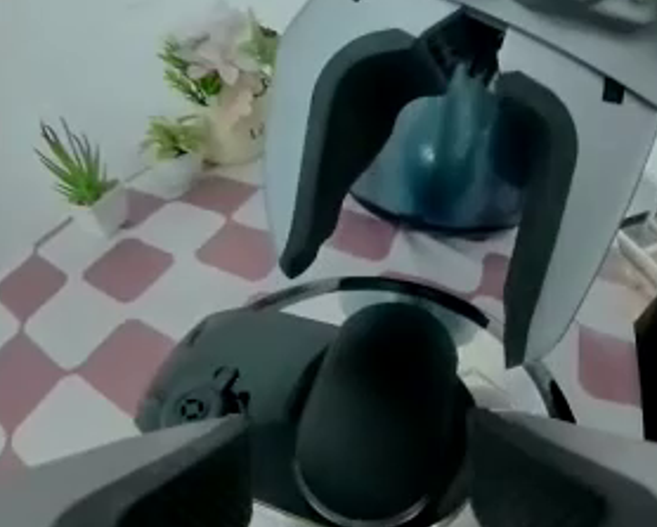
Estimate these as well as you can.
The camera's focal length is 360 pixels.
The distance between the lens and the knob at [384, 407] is 12.6 centimeters.
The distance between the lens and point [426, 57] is 11.1 centimeters.
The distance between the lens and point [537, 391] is 18.5 centimeters.
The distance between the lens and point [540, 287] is 10.9 centimeters.
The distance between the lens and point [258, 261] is 32.3 centimeters.
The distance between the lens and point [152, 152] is 37.3 centimeters.
